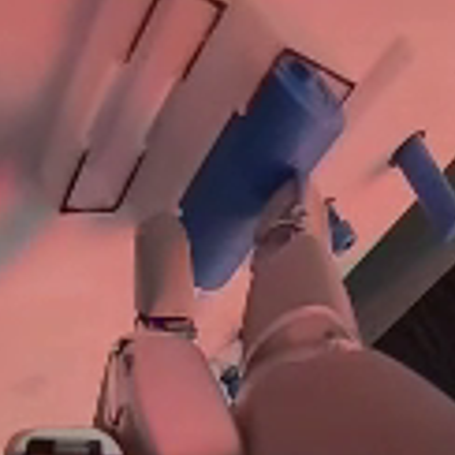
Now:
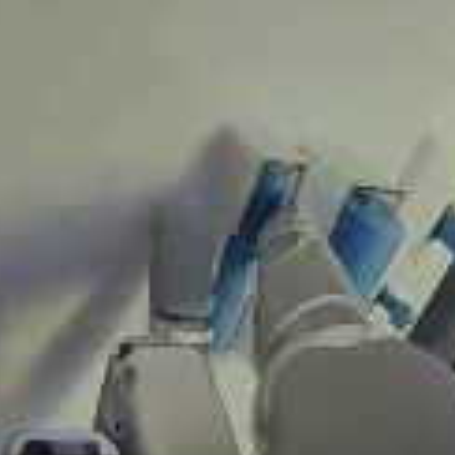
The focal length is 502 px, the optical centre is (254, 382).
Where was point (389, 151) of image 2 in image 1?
[357, 45]
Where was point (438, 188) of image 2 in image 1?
[405, 105]
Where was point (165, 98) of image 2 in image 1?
out of view
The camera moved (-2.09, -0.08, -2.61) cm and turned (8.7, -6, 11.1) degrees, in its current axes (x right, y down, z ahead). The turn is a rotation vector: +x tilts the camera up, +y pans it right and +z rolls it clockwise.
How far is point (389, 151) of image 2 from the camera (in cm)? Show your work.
Match in image 1: (357, 45)
Lens distortion: too large to triangulate
Estimated depth ~ 18.7 cm
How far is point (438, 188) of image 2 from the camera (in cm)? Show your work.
Match in image 1: (405, 105)
Lens distortion: too large to triangulate
Estimated depth ~ 24.1 cm
